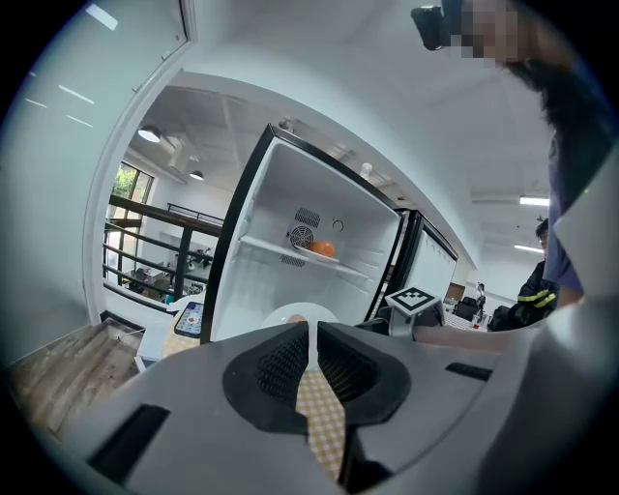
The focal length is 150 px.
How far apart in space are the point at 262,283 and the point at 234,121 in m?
4.22

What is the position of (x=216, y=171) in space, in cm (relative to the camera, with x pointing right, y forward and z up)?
(-316.8, 409.4, 259.6)

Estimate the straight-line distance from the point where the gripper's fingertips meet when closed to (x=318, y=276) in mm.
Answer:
440

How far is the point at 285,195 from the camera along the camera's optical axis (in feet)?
1.45

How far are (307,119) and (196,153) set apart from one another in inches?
185.83

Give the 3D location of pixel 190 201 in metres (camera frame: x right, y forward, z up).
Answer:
(-4.208, 4.146, 1.648)

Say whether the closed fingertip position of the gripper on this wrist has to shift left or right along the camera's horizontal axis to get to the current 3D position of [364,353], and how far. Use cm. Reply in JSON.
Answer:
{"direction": "right", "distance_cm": 1.9}

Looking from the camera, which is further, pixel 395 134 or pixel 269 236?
pixel 395 134

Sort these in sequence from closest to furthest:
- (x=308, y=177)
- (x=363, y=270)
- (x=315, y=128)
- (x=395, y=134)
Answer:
(x=308, y=177) → (x=363, y=270) → (x=315, y=128) → (x=395, y=134)

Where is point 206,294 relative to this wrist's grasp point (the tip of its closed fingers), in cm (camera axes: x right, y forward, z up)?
(-19.3, 11.3, -2.9)

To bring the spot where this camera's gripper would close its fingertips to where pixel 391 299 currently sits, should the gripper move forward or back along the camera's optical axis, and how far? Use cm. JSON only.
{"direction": "forward", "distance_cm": 10.5}

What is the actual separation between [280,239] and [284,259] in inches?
2.89

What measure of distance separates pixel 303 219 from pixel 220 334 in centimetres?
40.2

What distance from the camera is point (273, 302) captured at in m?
0.49

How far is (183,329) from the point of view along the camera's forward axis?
0.27 metres

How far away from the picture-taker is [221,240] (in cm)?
22.1

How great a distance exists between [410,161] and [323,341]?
2208 millimetres

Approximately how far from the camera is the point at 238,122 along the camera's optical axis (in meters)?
2.68

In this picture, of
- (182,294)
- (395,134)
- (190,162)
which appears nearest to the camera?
(182,294)

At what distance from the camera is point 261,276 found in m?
0.47

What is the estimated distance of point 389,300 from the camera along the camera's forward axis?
0.21m

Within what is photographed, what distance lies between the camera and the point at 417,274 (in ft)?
1.20

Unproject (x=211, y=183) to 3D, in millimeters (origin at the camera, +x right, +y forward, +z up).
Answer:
(-3342, 4150, 2212)

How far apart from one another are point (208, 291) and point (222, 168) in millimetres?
5542

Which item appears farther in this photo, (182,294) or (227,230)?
(182,294)

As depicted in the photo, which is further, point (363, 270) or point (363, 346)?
point (363, 270)

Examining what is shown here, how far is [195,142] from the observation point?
3.21 m
